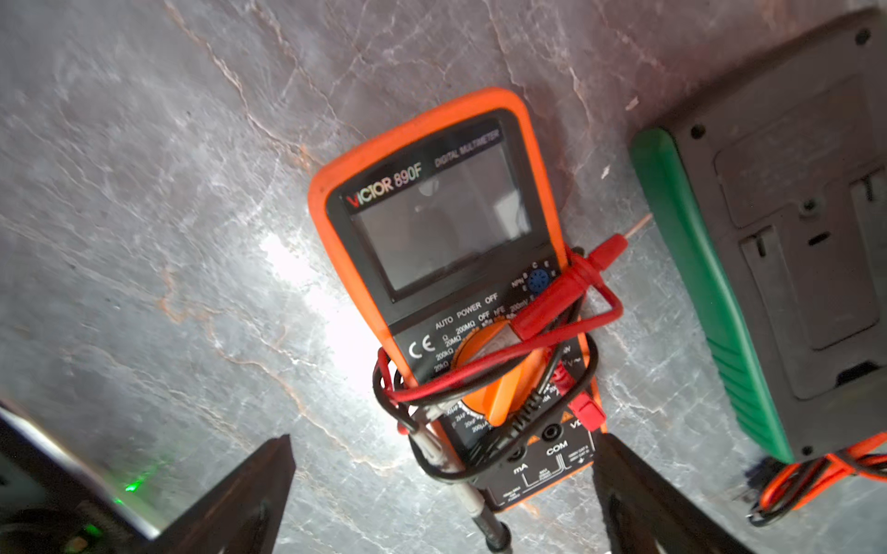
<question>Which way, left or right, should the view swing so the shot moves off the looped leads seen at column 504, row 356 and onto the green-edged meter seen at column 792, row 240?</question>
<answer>right</answer>
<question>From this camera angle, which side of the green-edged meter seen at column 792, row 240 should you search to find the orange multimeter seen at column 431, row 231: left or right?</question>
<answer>left</answer>
